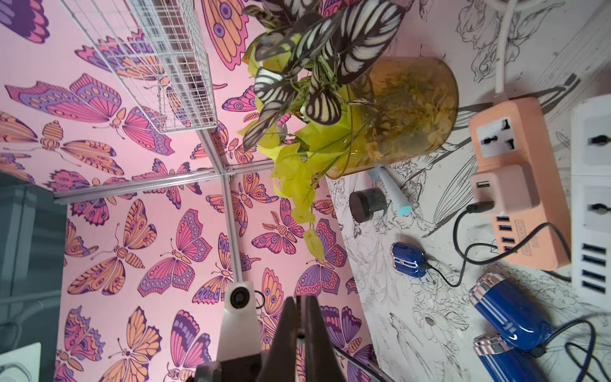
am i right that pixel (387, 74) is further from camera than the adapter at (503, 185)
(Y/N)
Y
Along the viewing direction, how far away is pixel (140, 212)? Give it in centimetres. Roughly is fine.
79
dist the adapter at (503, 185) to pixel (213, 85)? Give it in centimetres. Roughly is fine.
55
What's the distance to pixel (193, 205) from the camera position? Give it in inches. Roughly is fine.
33
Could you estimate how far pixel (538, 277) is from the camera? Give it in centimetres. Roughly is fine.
24
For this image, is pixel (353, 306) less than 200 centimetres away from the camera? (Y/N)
Y
